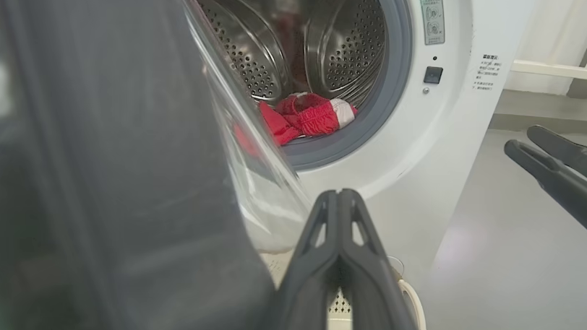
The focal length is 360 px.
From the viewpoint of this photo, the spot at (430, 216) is 55 centimetres away.
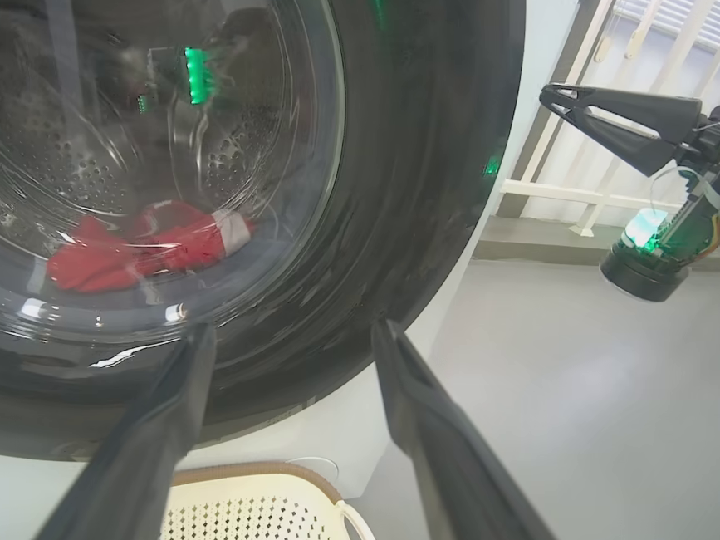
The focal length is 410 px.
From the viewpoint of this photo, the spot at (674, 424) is 87 centimetres away.
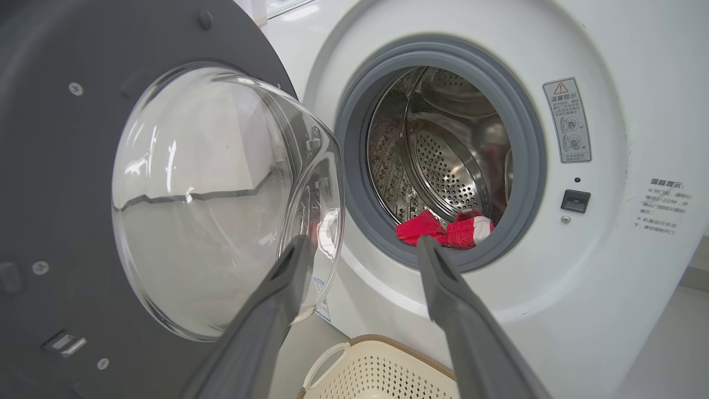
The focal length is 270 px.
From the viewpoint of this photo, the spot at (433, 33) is 31 centimetres away.
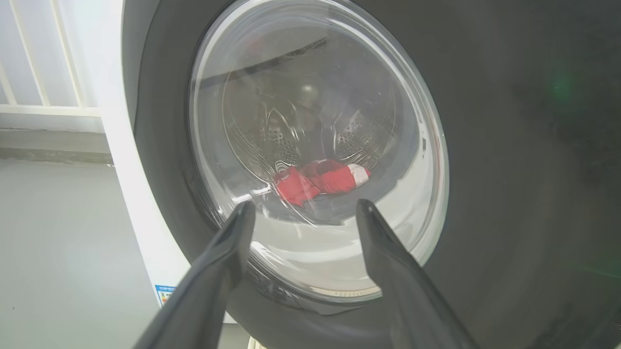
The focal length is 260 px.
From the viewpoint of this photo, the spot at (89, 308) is 57 centimetres away.
